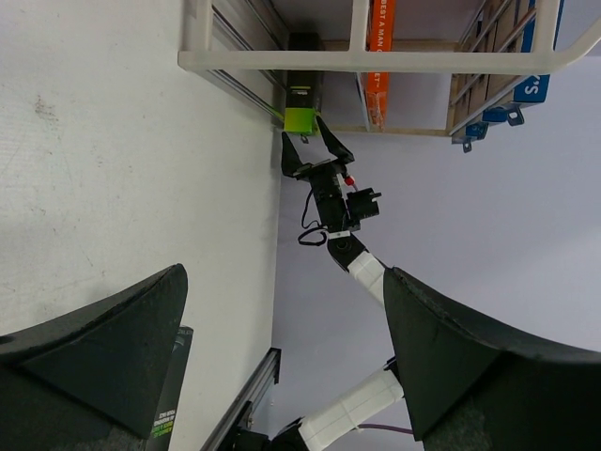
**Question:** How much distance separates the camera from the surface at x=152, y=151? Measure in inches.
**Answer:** 14.3 inches

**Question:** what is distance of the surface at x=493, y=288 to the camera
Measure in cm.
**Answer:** 83.7 centimeters

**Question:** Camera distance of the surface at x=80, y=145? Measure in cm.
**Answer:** 27.6 centimeters

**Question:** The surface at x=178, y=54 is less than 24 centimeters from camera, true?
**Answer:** no

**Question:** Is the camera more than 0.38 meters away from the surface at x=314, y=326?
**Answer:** yes

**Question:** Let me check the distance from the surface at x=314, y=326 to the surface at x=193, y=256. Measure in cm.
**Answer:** 54.1 centimeters

